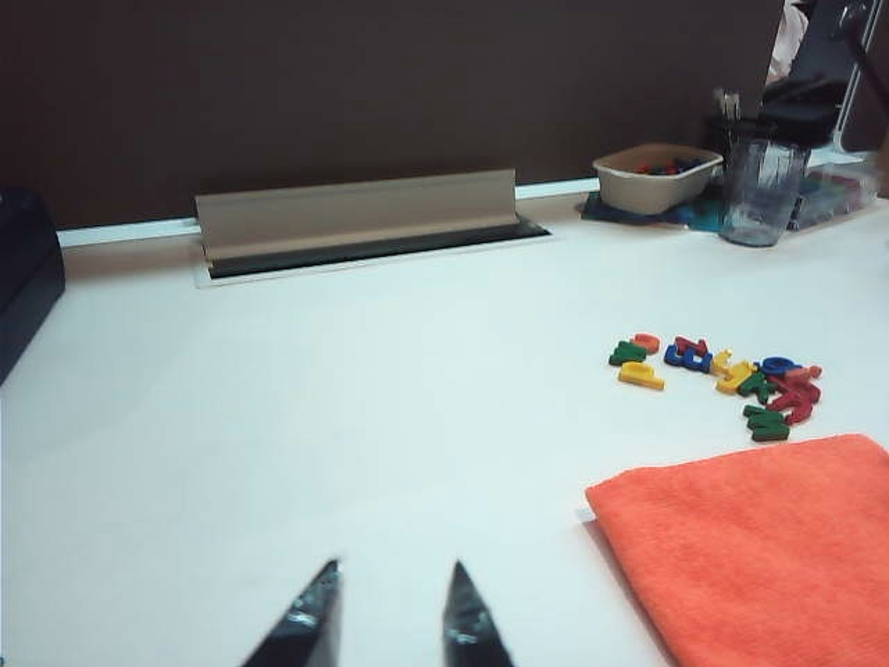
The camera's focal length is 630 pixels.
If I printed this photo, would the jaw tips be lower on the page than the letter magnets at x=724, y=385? yes
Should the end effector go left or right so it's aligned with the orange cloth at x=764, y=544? right
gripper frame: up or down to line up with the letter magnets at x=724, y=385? down
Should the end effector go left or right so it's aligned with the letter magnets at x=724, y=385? right
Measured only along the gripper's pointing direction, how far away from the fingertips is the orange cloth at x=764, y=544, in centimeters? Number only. 15.2
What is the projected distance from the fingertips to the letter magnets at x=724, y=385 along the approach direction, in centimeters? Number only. 30.9
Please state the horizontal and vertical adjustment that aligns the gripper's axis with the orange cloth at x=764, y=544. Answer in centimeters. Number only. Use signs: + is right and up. 15.4, -15.4
